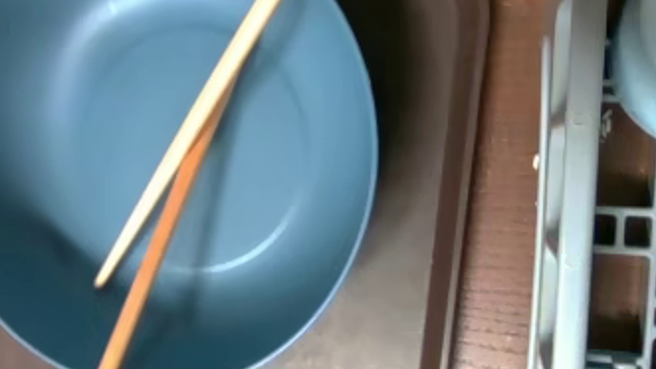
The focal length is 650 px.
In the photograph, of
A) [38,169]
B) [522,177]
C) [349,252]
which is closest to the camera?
[349,252]

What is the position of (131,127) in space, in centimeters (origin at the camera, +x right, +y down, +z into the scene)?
(-9.2, -2.6, 31.9)

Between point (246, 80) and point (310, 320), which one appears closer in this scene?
point (310, 320)

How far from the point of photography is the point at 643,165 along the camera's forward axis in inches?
9.88

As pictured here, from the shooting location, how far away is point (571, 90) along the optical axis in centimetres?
17.0

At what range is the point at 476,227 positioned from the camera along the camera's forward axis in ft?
0.91

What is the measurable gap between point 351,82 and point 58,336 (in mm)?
177

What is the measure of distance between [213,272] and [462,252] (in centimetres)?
11.8

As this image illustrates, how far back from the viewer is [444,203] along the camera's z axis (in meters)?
0.28

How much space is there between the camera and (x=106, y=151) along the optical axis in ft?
1.06

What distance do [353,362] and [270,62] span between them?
0.14 metres

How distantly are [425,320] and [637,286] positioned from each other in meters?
0.09

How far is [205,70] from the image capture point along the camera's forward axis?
30.6cm

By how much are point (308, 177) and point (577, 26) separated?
150mm

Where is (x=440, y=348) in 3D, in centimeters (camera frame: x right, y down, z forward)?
(5.1, 7.3, 28.1)

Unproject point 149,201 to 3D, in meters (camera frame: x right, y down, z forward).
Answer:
(-0.077, 0.008, 0.292)

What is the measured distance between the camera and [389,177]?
286mm

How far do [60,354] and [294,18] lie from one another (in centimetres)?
18.0

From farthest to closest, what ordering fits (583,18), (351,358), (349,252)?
(351,358), (349,252), (583,18)

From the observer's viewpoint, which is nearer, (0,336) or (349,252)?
(349,252)

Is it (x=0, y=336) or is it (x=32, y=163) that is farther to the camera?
(x=0, y=336)

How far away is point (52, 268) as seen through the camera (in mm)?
320

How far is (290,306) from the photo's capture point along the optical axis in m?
0.28
